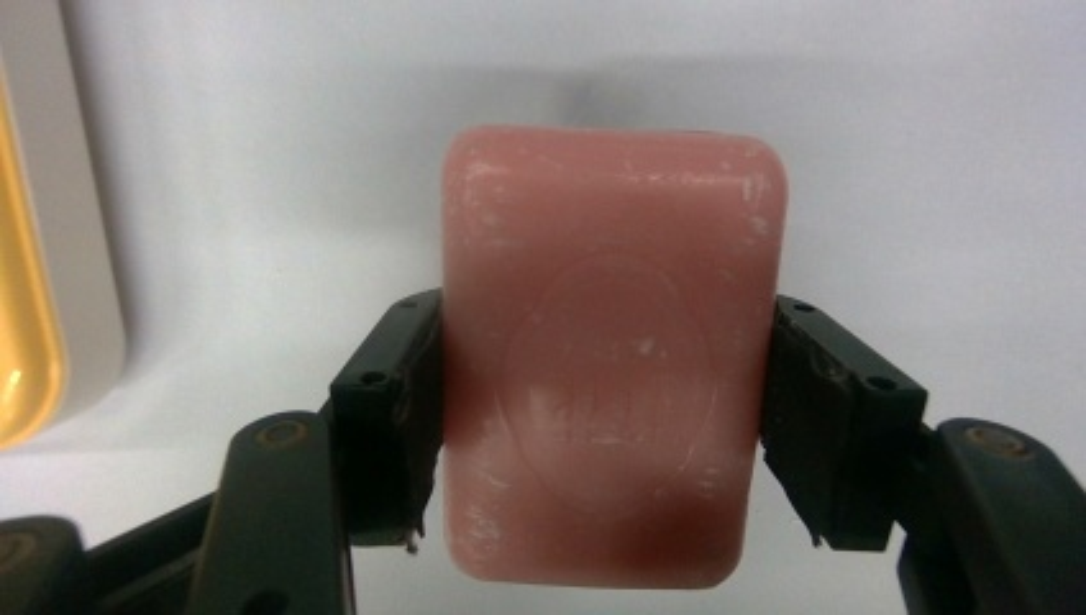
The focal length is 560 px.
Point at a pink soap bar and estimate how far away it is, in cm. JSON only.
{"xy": [613, 226], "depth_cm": 7.2}
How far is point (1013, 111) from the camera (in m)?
0.14
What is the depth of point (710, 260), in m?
0.07
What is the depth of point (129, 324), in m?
0.15
